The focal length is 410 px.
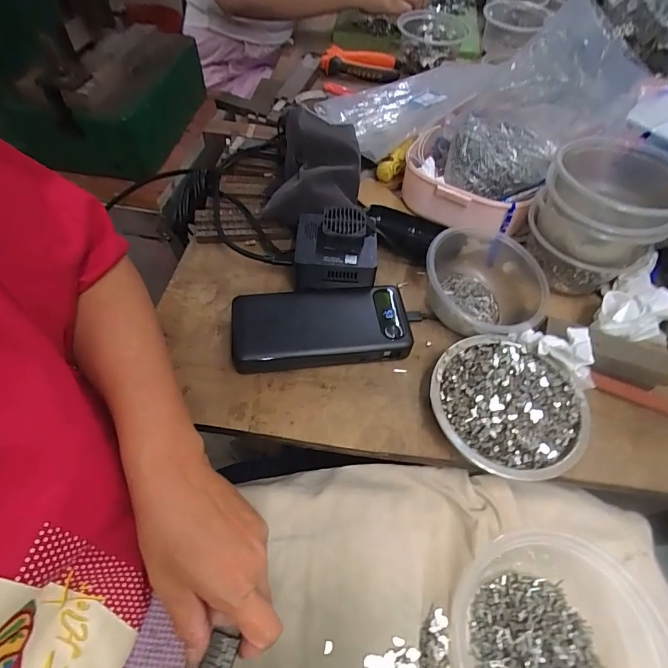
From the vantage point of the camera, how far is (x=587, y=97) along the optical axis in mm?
493

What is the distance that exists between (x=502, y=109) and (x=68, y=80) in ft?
1.614

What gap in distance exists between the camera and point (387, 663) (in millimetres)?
259

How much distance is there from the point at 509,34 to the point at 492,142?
45.9 centimetres

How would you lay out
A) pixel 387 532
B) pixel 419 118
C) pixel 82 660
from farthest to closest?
pixel 419 118
pixel 387 532
pixel 82 660

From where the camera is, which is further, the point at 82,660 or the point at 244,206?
the point at 244,206

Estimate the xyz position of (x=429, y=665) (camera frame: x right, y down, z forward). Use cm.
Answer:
(6.4, 22.4, 26.3)

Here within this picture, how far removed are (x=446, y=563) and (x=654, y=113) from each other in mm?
437

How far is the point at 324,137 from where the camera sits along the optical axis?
0.463 m

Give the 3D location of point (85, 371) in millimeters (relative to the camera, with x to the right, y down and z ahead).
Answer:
(-160, 25, 263)

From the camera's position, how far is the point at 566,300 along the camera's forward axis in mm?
419

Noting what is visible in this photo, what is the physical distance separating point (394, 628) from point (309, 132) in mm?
466

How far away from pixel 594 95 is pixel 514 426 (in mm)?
427

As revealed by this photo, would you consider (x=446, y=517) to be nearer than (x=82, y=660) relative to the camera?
No

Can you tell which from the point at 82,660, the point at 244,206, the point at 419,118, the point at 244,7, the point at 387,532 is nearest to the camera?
the point at 82,660

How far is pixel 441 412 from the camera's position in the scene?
12.56 inches

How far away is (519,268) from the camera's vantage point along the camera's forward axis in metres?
0.444

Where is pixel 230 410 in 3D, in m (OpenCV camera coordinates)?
(-0.086, 0.064, 0.335)

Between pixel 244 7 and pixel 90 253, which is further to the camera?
pixel 244 7

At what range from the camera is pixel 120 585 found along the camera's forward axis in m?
0.254

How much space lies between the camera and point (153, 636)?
0.866 ft

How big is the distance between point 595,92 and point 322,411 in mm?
486

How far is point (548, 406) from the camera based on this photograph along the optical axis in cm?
32.2
